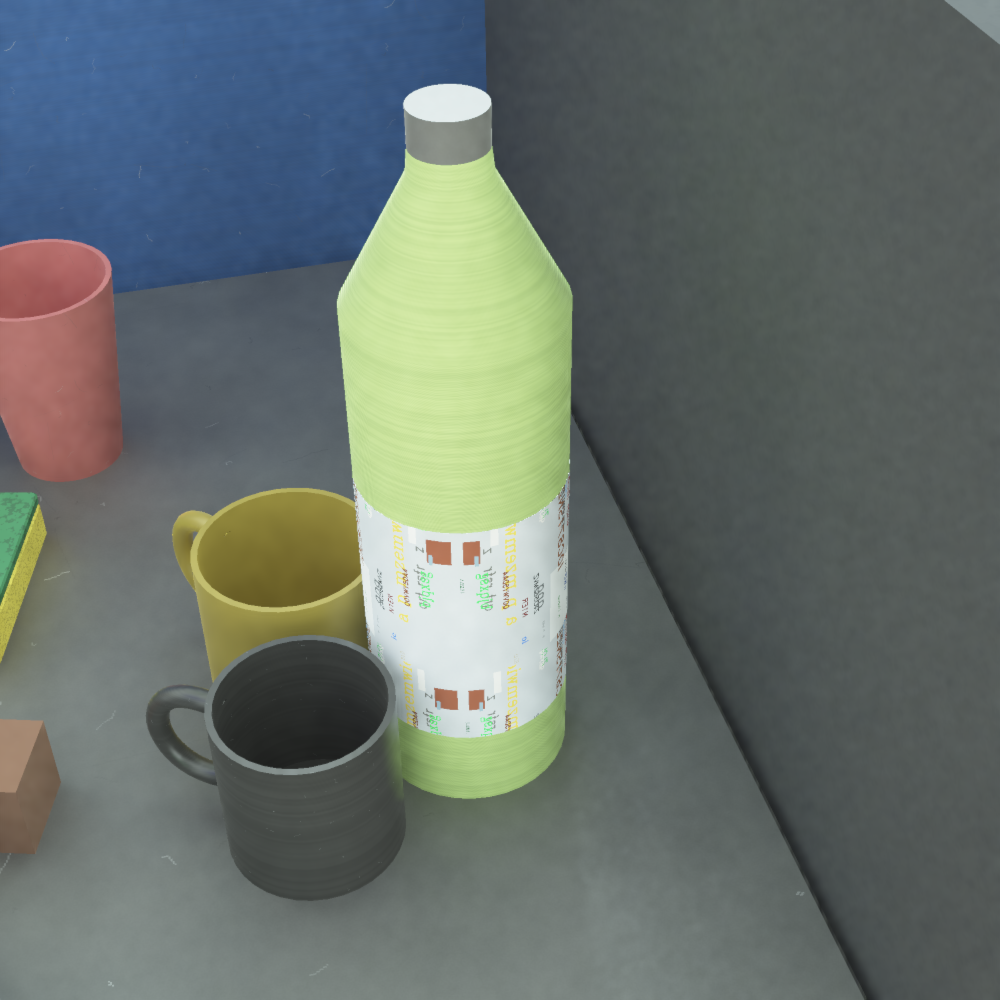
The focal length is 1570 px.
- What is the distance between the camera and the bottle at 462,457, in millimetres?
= 578
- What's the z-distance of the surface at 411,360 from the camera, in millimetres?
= 554
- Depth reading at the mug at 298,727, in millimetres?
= 698
